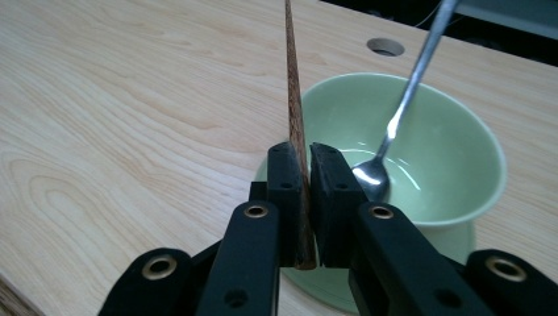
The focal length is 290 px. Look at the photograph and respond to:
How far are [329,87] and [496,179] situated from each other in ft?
0.37

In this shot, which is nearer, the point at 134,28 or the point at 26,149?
the point at 26,149

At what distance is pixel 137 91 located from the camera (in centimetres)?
29.7

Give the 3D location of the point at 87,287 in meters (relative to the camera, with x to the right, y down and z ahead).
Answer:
(-0.114, 0.078, 0.169)

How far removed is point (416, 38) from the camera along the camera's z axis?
399 mm

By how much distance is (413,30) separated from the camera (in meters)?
0.42

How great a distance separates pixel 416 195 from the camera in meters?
0.21

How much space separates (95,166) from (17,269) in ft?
0.27

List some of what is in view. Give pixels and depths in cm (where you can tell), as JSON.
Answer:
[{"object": "single dark wooden chopstick", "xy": [294, 84]}, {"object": "pale green bowl", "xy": [454, 152], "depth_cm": 18.8}, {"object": "metal spoon", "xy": [405, 99], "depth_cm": 20.0}]

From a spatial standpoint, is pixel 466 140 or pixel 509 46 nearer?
pixel 466 140

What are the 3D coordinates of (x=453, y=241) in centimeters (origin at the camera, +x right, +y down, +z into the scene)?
(11.8, 5.7, 19.2)

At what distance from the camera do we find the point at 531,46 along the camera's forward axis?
5.189 feet

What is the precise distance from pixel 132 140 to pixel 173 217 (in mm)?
93

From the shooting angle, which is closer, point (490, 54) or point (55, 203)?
point (55, 203)

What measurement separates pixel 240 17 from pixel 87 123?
0.27m

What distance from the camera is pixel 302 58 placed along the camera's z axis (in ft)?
1.15

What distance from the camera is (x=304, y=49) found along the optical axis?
1.203ft

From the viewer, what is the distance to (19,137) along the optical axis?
24.8 cm
